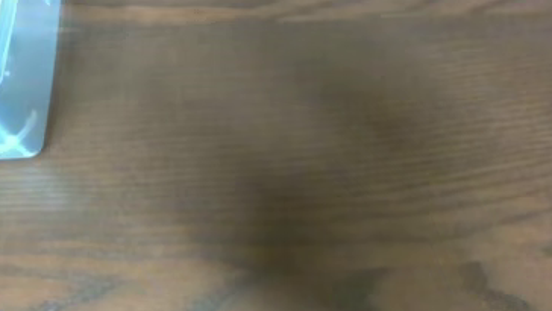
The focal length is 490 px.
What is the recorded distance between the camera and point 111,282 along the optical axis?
278 millimetres

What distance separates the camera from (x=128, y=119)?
321 mm

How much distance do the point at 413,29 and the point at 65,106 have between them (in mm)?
250

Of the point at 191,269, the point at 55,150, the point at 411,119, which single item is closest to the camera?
the point at 191,269

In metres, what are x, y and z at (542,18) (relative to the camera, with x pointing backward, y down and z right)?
(-0.382, -0.099, 0.193)

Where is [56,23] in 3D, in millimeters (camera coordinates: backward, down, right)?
(-339, -94, -155)

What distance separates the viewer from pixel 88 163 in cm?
30.6

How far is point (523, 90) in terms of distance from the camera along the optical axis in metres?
0.356

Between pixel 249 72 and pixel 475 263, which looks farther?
pixel 249 72

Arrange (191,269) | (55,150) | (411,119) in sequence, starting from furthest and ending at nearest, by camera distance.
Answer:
(411,119) > (55,150) > (191,269)

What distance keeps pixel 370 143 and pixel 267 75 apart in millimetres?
84

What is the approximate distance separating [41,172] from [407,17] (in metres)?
0.277

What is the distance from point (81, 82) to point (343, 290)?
0.219 m

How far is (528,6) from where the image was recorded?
1.265 feet

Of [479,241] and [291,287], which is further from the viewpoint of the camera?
[479,241]

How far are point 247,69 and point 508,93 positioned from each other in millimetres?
179

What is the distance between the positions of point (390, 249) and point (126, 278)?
6.23 inches

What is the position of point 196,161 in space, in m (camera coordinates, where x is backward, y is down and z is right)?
(-0.313, 0.004, -0.052)

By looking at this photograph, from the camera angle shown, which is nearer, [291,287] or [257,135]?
[291,287]

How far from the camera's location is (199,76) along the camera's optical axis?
0.338m

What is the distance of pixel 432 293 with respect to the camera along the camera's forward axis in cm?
29.3

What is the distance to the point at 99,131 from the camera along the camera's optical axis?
1.036 ft

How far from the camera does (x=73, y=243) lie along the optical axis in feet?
0.935
